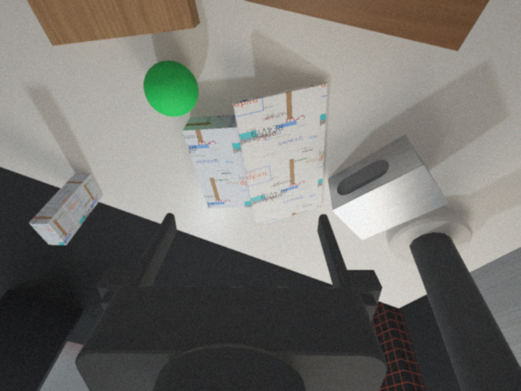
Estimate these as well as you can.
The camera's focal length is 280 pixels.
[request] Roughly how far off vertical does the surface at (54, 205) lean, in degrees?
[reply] 0°.
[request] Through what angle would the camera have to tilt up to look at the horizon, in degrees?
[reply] 47°.
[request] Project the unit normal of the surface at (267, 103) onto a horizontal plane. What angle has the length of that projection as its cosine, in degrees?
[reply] 69°.
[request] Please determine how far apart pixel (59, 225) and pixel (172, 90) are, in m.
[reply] 0.19 metres.
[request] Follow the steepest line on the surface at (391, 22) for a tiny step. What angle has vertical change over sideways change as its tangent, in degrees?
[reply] 0°.
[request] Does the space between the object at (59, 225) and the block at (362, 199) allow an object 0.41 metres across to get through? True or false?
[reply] False.
